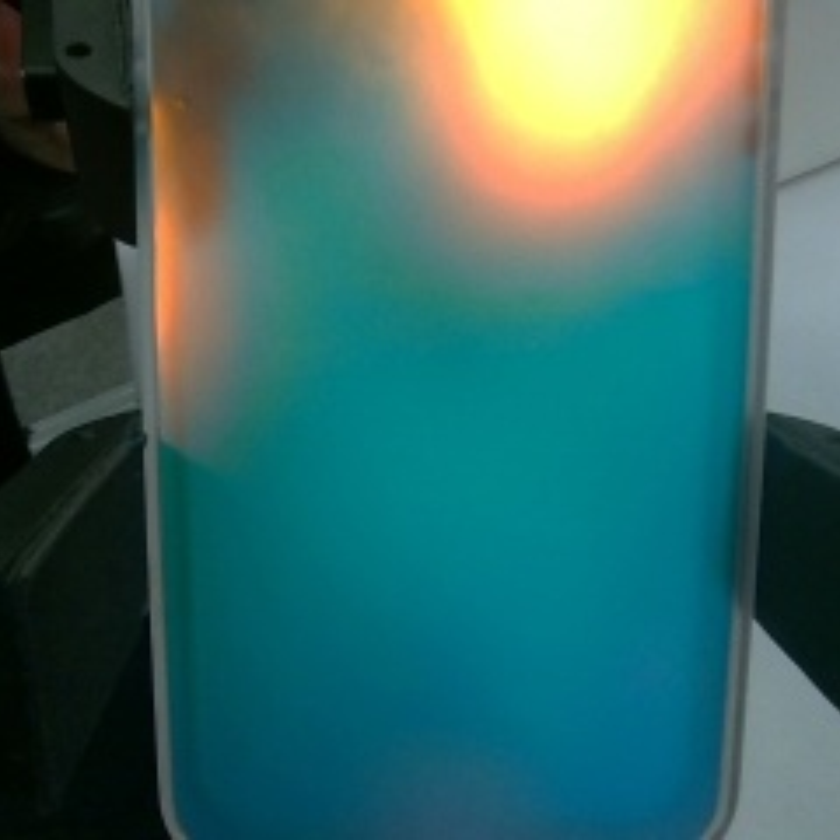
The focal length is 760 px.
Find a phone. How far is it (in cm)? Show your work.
Location: (446, 302)
Endpoints: (148, 420), (757, 420)
Apparent size = 757 - 148 = 609 px
Physical size: about 6.4 cm
Distance = focal length * physical size / apparent size = 760 * 6.4 / 609 = 8.0 cm
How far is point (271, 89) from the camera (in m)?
0.08
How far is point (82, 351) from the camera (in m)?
1.76
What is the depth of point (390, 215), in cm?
8.1
